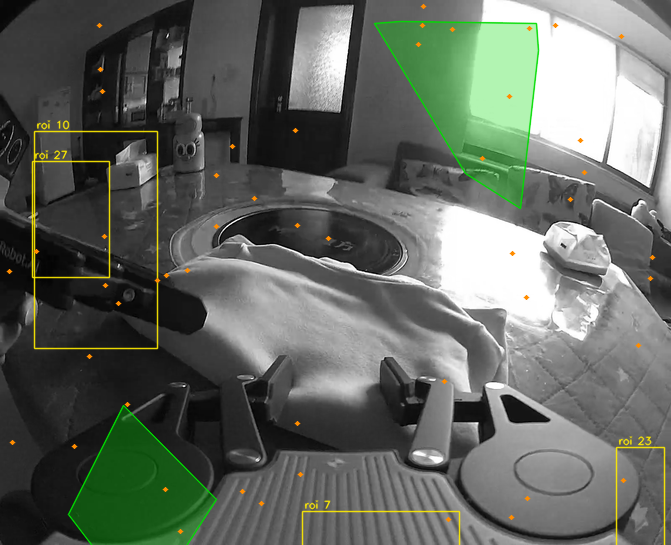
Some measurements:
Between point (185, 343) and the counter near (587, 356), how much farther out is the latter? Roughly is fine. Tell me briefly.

It's 5 cm deeper.

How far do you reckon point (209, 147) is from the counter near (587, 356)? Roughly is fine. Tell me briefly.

I'd say 266 cm.

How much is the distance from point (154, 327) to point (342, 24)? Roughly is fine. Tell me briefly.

271 cm

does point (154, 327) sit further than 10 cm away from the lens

yes

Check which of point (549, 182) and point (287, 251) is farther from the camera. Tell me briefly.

I'd go with point (549, 182).

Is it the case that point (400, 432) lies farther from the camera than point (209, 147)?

no

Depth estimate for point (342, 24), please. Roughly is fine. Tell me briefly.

Point (342, 24) sits about 182 cm away.

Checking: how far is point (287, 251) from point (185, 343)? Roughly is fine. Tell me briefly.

My estimate is 13 cm.

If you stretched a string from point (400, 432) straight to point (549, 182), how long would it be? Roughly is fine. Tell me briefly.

roughly 195 cm

